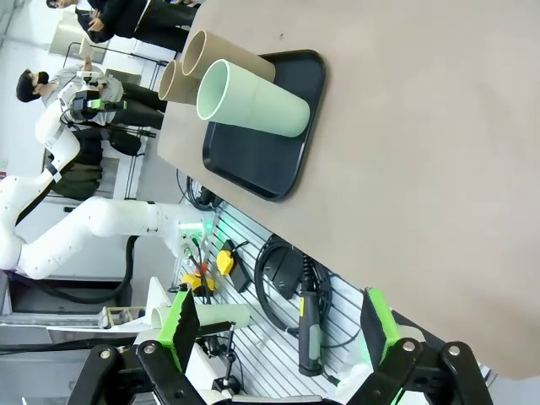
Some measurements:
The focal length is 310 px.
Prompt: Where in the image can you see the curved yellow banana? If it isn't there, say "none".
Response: none

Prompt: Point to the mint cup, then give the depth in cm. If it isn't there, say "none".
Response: x=253, y=105, 39.1 centimeters

